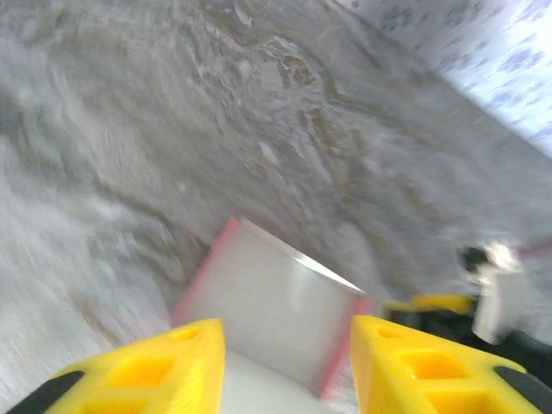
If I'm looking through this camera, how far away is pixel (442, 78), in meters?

0.546 meters

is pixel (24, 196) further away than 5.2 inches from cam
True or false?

true

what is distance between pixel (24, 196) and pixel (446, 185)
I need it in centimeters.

54.9 centimeters

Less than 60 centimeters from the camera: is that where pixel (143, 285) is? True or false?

true

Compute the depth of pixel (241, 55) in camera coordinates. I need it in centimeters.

42.5 centimeters

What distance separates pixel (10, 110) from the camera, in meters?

0.332 meters

